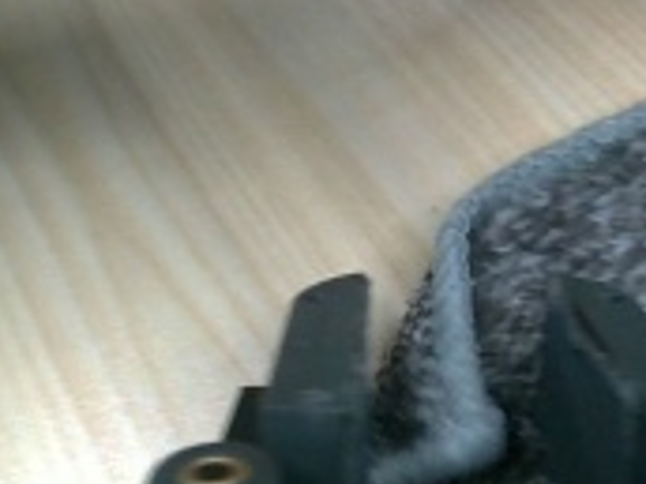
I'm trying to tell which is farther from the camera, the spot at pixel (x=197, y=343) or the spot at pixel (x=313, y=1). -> The spot at pixel (x=313, y=1), by depth.
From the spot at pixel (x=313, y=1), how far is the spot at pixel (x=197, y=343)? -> I'd say 2.6 in.
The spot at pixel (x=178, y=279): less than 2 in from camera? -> No.
